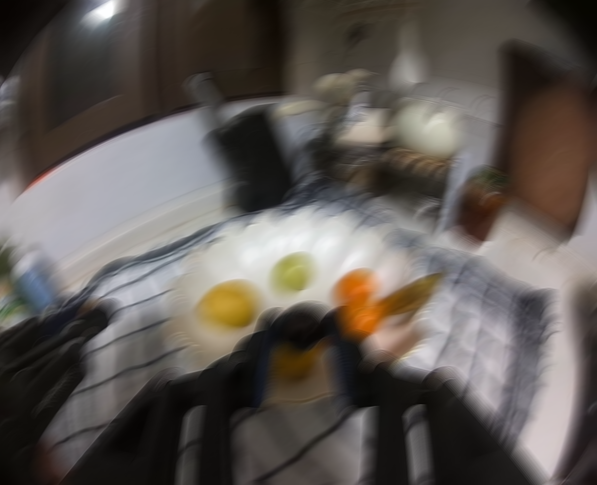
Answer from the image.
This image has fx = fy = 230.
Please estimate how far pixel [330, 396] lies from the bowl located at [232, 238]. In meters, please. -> about 0.249 m
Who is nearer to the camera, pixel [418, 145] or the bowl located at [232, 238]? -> the bowl located at [232, 238]
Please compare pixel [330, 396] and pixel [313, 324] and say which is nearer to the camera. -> pixel [313, 324]
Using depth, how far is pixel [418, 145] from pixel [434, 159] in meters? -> about 0.046 m
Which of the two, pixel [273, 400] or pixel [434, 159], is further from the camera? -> pixel [434, 159]
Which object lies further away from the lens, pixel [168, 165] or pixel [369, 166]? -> pixel [369, 166]
